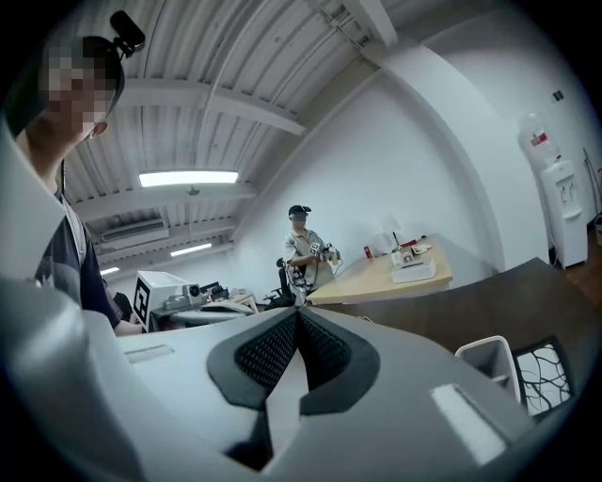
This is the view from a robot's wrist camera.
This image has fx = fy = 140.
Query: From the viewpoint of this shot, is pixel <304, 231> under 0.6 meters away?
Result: No.
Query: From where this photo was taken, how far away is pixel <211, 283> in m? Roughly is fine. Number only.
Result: 4.3
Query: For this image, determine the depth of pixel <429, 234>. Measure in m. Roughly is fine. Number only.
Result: 1.1
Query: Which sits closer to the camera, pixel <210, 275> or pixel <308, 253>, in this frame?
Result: pixel <308, 253>
